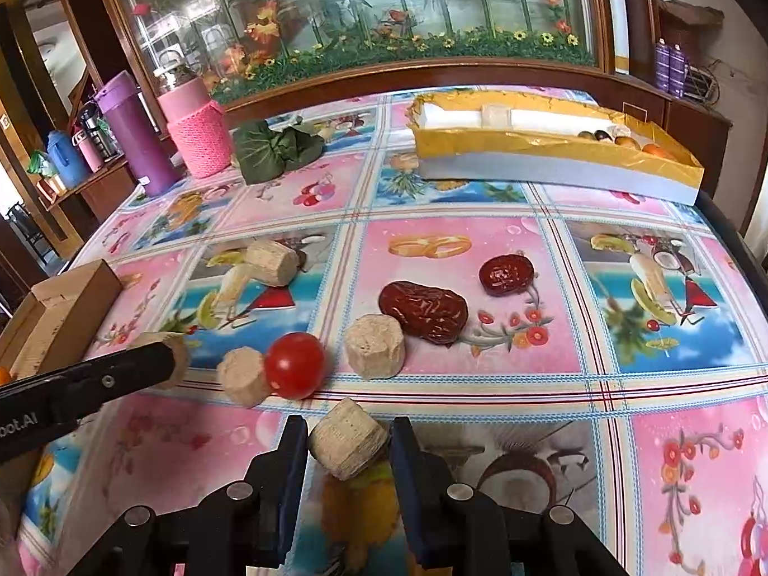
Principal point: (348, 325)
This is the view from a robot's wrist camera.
Prompt: Determine the 3D coordinates of the pink knitted jar in the camera frame, defined as x right, y up, z backward, and express them in mm.
Response: -197, 282, -363

Prompt: Determine the 3D coordinates of the purple flask in the camera frame, defined as x right, y up, z backward, and express them in mm.
Response: -322, 304, -381

